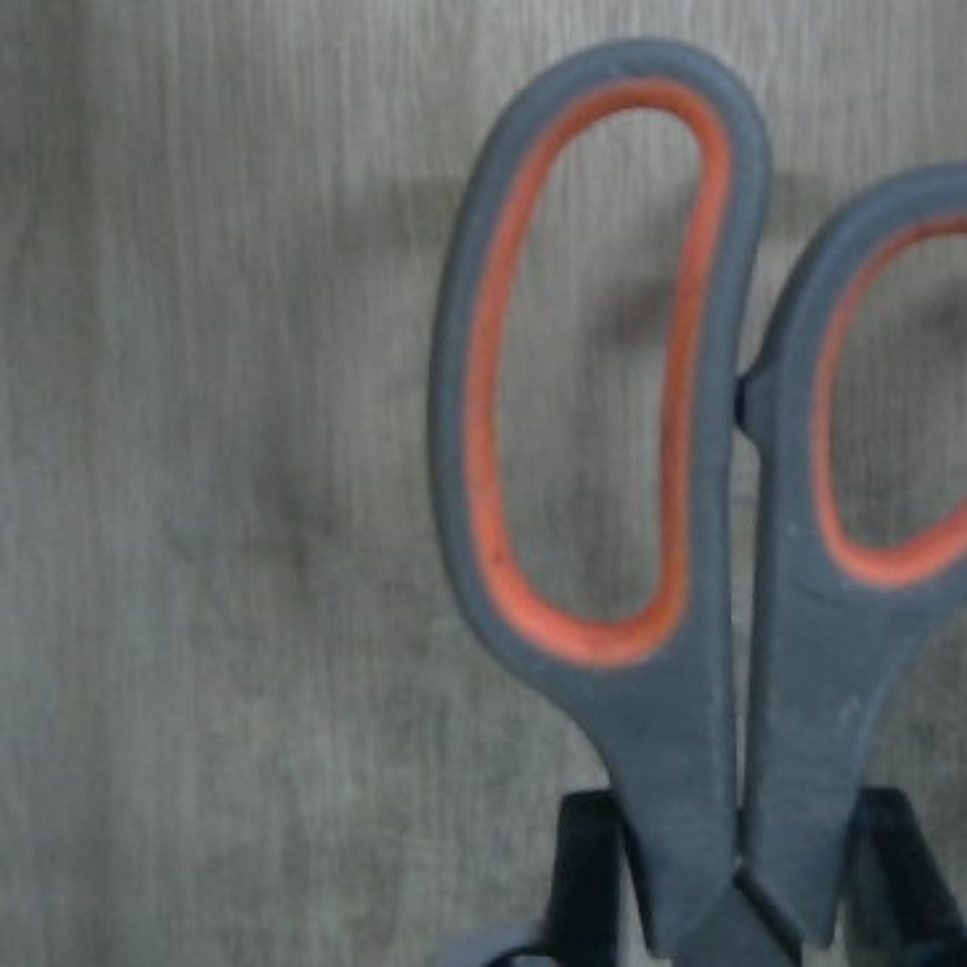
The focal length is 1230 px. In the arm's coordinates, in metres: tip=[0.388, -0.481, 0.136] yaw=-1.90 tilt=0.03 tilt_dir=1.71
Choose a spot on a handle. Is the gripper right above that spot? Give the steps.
Handle: pixel (639, 676)
Where the gripper would land: (732, 871)
Offset right in the image ~ -0.010 m
Offset up in the image ~ 0.033 m
Image right, in the arm's axes = (cos(yaw), sin(yaw)) = (cos(-1.90), sin(-1.90)) = (-0.323, -0.946)
Image up, in the arm's axes = (-sin(yaw), cos(yaw)) = (0.946, -0.323)
Move = offset right * image right + offset up * image up = -0.010 * (-0.323, -0.946) + 0.033 * (0.946, -0.323) = (0.034, -0.001) m
Target = tip + move = (0.388, -0.481) + (0.034, -0.001) = (0.422, -0.482) m
Distance to move = sqrt(0.034**2 + (-0.001)**2) = 0.034 m
Lined up (within 0.02 m)? 0.034 >= 0.02, so no
